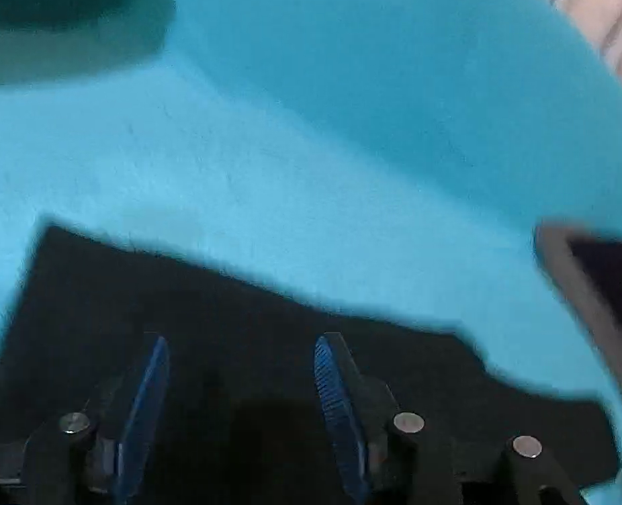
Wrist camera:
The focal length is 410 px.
Prompt: How far is the turquoise fleece blanket @ 328,119 from me, looking through this camera? Answer in inches. If something is missing from the image, reply "None".
Response: 23.9 in

Prompt: Say the depth of the spot at pixel 111,498. Answer in inches.
Response: 2.3 in

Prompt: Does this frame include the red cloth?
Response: No

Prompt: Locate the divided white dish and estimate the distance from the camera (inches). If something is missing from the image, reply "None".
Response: None

